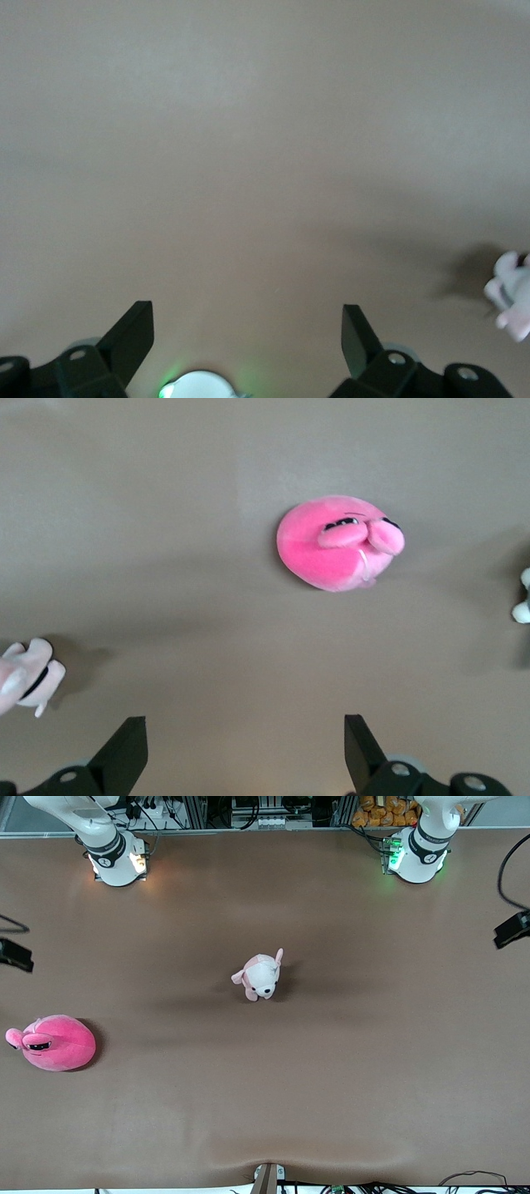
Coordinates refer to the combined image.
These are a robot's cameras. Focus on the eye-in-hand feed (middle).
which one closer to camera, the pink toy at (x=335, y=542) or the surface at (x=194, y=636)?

pink toy at (x=335, y=542)

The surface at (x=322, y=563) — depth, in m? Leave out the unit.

0.503

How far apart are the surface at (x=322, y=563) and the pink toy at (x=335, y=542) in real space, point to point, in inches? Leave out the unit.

2.8

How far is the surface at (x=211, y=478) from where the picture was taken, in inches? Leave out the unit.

23.1

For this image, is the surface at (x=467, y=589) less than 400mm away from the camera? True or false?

False

